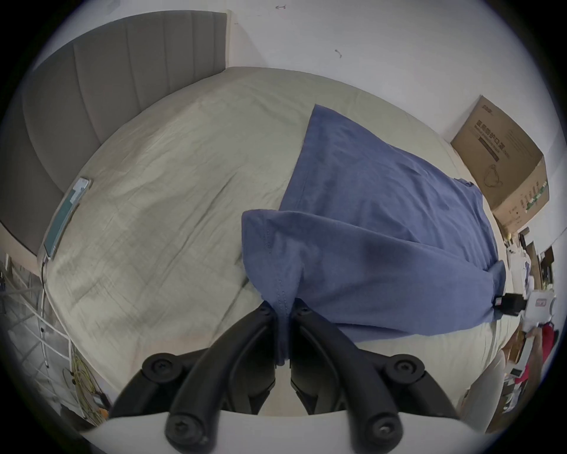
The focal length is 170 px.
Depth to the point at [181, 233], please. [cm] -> about 14.9 centimetres
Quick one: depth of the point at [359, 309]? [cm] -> about 13.7 centimetres
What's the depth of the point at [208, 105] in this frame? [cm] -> about 29.5 centimetres
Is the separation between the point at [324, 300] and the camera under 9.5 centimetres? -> no
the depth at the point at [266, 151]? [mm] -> about 223 millimetres
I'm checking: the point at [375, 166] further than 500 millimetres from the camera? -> no
